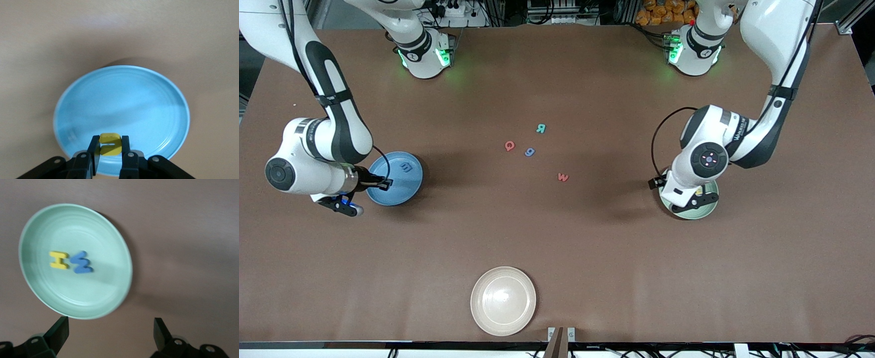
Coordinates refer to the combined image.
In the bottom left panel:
Prompt: In 3D, how far are the fingertips from the green plate near (108, 239) (cm)?
Response: My estimate: 13.4 centimeters.

